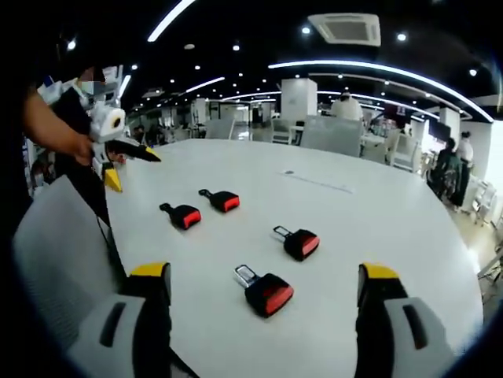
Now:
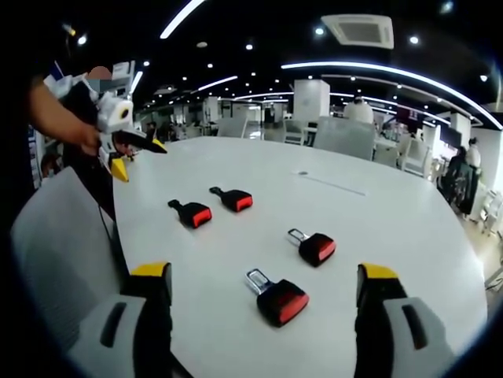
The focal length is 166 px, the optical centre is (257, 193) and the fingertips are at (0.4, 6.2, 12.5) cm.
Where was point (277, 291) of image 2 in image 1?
[263, 284]
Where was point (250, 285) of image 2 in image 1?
[238, 279]
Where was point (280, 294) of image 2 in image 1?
[266, 287]
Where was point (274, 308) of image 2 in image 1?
[261, 300]
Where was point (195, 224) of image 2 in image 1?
[185, 226]
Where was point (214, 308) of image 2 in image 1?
[206, 302]
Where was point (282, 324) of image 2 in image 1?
[269, 315]
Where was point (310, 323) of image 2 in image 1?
[297, 313]
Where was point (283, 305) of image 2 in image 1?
[269, 297]
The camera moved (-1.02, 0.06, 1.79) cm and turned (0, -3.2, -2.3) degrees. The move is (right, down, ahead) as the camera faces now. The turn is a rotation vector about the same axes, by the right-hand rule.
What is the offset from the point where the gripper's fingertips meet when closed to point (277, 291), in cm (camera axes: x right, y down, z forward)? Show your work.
In image 1: (263, 284)
Lens distortion: too large to triangulate
Depth ≈ 16.6 cm
Right of the camera ≈ 2.2 cm
Down from the camera ≈ 11.3 cm
Offset = (right, down, depth) − fingertips = (2.2, 11.3, 16.6) − (0.4, 6.2, 12.5) = (1.8, 5.1, 4.1) cm
Would the fingertips close on that exact spot? no
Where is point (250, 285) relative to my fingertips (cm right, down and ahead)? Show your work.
In image 1: (238, 279)
Lens distortion: too large to triangulate
Depth ≈ 20.3 cm
Right of the camera ≈ -1.0 cm
Down from the camera ≈ 12.6 cm
Offset = (right, down, depth) − fingertips = (-1.0, 12.6, 20.3) − (0.4, 6.2, 12.5) = (-1.4, 6.4, 7.8) cm
Would the fingertips close on that exact spot? no
